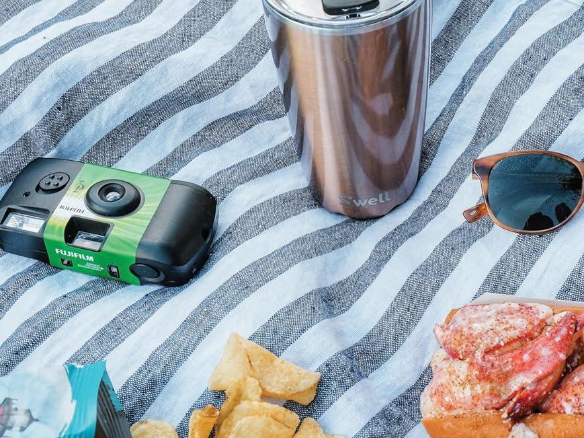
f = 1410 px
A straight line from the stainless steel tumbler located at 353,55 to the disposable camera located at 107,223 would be 15.2 centimetres long.
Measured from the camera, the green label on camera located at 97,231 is 71.9 centimetres away.
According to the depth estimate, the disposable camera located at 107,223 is 71.5 centimetres from the camera.
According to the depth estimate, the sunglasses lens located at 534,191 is 74.8 centimetres from the camera.
